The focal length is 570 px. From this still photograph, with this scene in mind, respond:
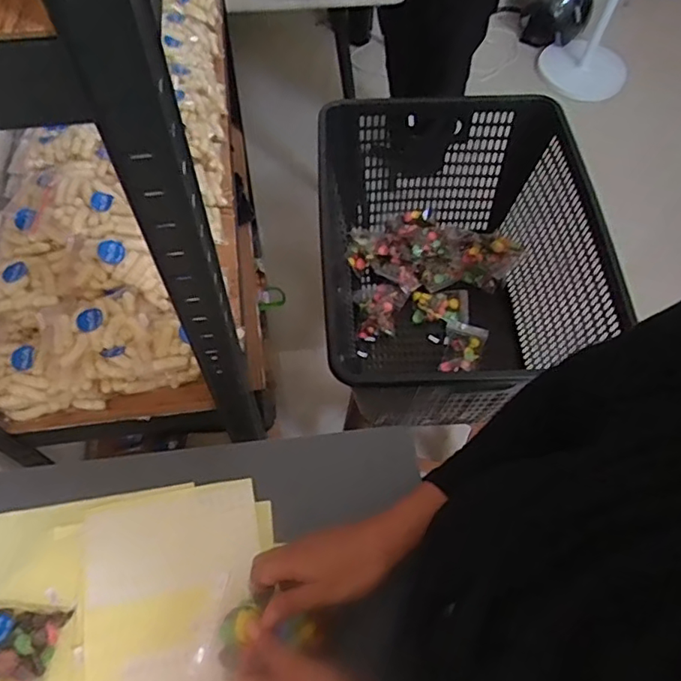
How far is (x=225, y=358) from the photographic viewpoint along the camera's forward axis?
1.787ft

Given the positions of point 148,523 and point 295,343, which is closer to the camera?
point 148,523

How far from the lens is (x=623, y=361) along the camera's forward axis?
43.3 centimetres

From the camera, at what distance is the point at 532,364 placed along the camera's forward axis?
100.9cm

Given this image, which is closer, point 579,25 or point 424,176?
point 424,176

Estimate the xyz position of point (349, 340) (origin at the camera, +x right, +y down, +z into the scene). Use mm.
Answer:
(16, 1, 1039)

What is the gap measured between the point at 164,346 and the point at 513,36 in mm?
1765

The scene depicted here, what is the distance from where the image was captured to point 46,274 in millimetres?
631

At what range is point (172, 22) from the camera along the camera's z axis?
848 millimetres

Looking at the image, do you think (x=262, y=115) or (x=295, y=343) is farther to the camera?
(x=295, y=343)

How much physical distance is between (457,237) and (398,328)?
0.711 feet

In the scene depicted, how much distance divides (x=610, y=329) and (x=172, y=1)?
2.661 ft

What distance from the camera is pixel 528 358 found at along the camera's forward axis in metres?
1.035

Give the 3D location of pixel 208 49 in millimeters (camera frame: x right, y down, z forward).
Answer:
(-198, -438, 874)

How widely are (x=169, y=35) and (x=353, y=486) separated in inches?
27.18

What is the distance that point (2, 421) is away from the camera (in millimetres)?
612

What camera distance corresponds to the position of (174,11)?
2.837ft

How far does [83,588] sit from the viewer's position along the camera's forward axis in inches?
19.61

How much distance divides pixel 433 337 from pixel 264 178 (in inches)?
38.60

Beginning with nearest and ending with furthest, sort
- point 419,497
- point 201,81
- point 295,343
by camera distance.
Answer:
point 419,497, point 201,81, point 295,343

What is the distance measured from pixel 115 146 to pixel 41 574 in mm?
403

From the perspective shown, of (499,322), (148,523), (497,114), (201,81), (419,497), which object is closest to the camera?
(419,497)

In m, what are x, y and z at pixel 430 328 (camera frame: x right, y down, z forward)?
(0.167, -0.023, 1.061)
